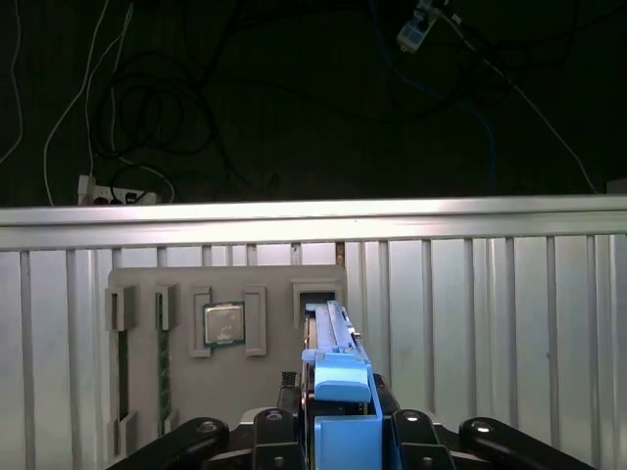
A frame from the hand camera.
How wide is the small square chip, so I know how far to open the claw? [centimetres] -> 3.5 centimeters
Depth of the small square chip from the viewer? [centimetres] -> 32.8 centimeters
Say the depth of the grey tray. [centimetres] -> 34.2 centimeters
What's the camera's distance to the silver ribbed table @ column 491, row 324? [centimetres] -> 36.0 centimeters
